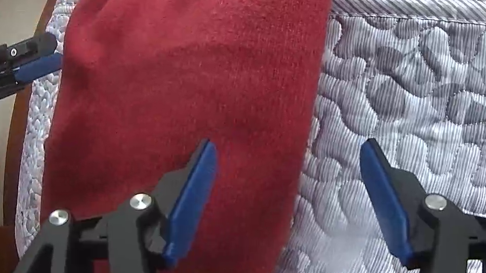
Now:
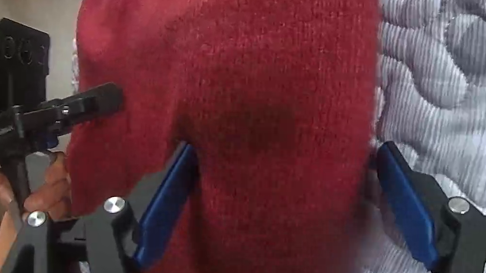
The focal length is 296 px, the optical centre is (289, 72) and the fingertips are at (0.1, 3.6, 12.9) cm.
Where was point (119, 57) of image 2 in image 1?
[113, 70]
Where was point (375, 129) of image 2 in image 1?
[311, 147]
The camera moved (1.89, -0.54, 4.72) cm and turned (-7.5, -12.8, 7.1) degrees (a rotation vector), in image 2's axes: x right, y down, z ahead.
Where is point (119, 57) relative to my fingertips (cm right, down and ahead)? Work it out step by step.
Same point in image 1: (113, 70)
Lens distortion: too large to triangulate
Depth ~ 17.1 cm
Right of the camera ~ -11.1 cm
Down from the camera ~ -1.0 cm
Offset = (right, down, depth) - fingertips = (-11.1, -1.0, 17.1) - (0.1, 3.6, 12.9) = (-11.2, -4.6, 4.2) cm
Between the fingers? no
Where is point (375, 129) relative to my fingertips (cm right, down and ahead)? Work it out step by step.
Same point in image 1: (311, 147)
Lens distortion: small
Without the rotation = (311, 147) rotated by (7.5, 12.8, -7.1) degrees = (385, 102)
Shift in y = 102 - 129 = -27 px
Pixels from centre = 102 - 72 = 30 px
Depth = (focal length * move down - pixels from centre * move ahead) / shift = (296 * (-0.54) - 30 * 4.72) / (-27) = (-159.84 - 141.6) / (-27) = -301.44 / (-27) = 11.2 cm
Right of the camera ~ 3.4 cm
Down from the camera ~ 2.3 cm
Offset = (right, down, depth) - fingertips = (3.4, 2.3, 11.2) - (0.1, 3.6, 12.9) = (3.3, -1.3, -1.7) cm
Between the fingers? maybe
